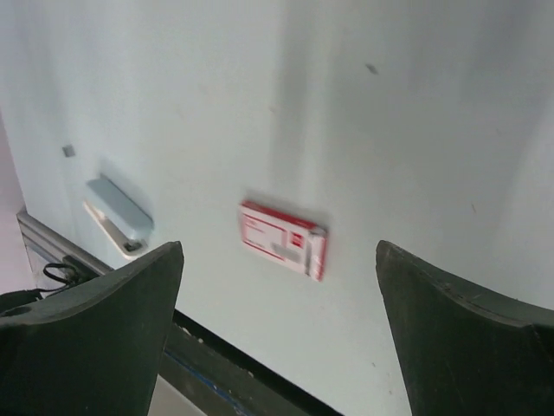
What's the distance from my viewpoint to the thin grey strip at 59,245 in cm? Approximately 58.3 cm
What's the distance from my viewpoint to point 414,185 in cm? Approximately 19.4 cm
What's the distance from my viewpoint to point 206,281 in cm? Approximately 35.3 cm
What's the distance from my viewpoint to point 383,62 in cm? Approximately 18.5 cm
What's the distance from my viewpoint to point 246,133 in cm? Approximately 26.0 cm
